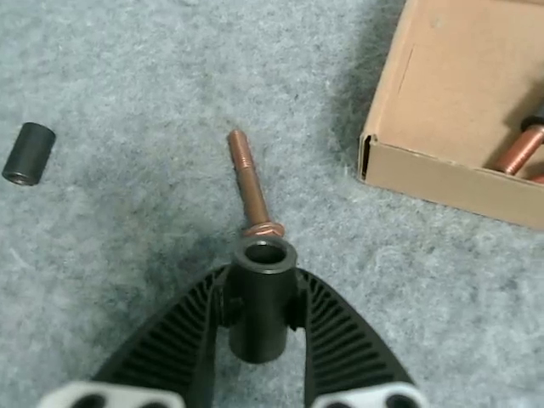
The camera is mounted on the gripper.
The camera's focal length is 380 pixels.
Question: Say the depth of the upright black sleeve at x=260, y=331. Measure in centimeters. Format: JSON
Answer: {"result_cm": 12.0}

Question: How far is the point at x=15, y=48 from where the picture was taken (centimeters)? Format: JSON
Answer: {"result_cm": 28.9}

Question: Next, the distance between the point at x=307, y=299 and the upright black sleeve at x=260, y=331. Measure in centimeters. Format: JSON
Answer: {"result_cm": 2.0}

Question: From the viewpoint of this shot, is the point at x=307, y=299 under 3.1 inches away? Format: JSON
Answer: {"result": false}

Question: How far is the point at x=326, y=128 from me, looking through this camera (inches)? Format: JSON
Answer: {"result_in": 8.6}

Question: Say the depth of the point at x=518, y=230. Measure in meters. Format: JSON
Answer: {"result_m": 0.176}

